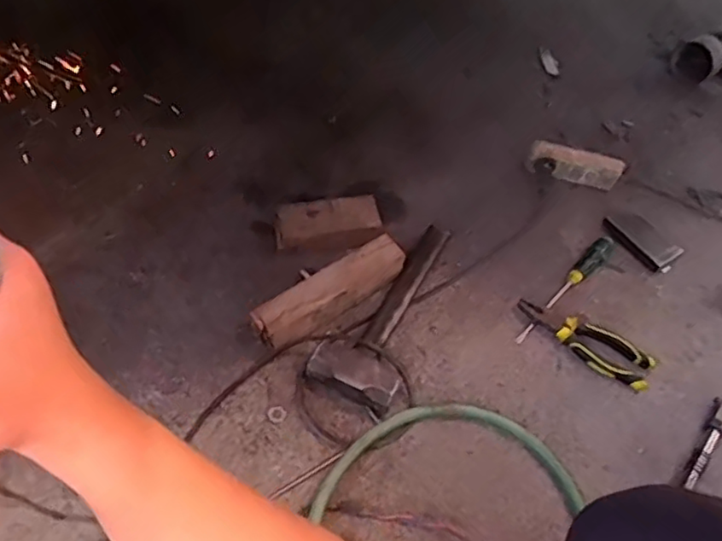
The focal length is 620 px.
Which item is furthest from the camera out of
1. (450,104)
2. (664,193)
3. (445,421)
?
(450,104)

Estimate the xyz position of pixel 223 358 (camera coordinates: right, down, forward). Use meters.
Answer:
(-0.182, 0.117, 0.821)

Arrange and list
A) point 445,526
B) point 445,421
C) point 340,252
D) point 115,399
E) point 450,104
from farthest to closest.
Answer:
point 450,104 → point 340,252 → point 445,421 → point 445,526 → point 115,399

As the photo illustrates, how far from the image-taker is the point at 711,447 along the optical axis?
790mm

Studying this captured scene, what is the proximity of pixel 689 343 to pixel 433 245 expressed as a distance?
0.389m

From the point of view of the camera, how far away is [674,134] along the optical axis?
45.21 inches

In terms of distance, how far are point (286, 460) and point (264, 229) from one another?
360 mm

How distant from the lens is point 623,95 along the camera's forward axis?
1146 mm

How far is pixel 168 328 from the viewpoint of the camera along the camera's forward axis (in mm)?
834

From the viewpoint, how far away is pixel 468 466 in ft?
2.504

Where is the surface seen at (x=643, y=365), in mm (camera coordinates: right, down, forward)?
(389, 131, 855)

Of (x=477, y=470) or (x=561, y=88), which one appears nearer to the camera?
(x=477, y=470)

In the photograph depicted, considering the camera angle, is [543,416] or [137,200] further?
[137,200]

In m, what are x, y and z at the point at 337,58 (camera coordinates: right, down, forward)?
(-0.045, -0.405, 1.189)

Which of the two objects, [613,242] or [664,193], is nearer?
[613,242]

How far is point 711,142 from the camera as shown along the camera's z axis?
1.136 meters

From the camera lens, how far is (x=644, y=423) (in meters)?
0.814

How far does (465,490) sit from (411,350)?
0.637ft

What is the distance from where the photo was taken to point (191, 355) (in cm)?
81.5

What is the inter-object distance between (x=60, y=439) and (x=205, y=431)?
0.480 metres

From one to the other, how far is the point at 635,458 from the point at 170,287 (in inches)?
25.98

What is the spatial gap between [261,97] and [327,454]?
2.381ft

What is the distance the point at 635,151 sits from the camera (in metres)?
1.127
